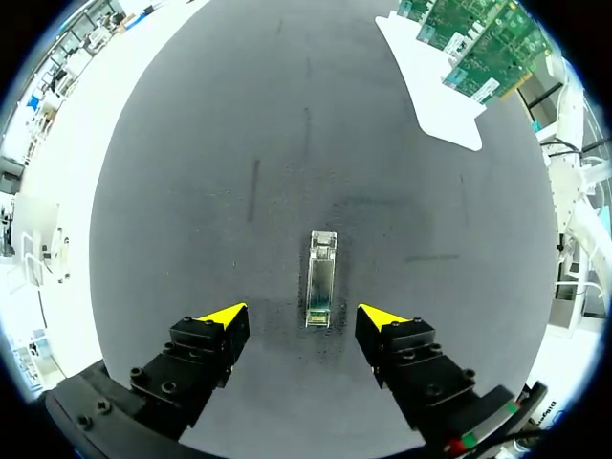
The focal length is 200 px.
Which is further into the scene, the white holder or the optical module?
Answer:
The white holder.
how wide would u say the optical module is
Answer in millimeters.
Answer:
15 millimetres.
